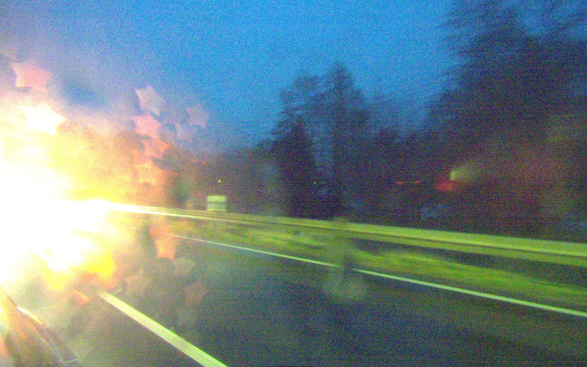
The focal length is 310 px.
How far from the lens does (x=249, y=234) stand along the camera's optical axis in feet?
137

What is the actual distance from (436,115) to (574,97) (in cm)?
1931

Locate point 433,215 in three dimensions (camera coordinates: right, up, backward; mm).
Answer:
(16792, -3682, -35307)

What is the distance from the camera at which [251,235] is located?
4271cm

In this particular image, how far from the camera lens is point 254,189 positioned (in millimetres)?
64829

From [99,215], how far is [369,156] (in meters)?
24.9

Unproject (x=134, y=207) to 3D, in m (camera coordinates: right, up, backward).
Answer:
(-6.73, -1.05, -13.33)

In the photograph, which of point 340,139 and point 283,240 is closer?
point 283,240

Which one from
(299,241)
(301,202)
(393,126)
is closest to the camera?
(393,126)

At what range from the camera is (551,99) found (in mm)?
20067

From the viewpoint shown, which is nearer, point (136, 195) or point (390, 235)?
point (390, 235)

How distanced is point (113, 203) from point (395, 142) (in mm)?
23400

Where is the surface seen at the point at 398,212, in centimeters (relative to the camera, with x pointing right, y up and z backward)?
(1048, -277, -2928)

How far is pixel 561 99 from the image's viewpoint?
2281 cm

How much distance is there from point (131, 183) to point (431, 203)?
143 ft

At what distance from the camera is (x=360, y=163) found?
31.6 metres

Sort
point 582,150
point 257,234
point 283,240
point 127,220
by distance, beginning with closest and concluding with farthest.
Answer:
point 127,220
point 582,150
point 283,240
point 257,234

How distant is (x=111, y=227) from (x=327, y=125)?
3999 cm

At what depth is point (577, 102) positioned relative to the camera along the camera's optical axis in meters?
23.2

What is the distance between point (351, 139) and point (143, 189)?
37250mm

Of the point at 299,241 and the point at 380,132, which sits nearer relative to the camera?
the point at 380,132

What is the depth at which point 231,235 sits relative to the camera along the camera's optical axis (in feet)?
147

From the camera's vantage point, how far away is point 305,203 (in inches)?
2107
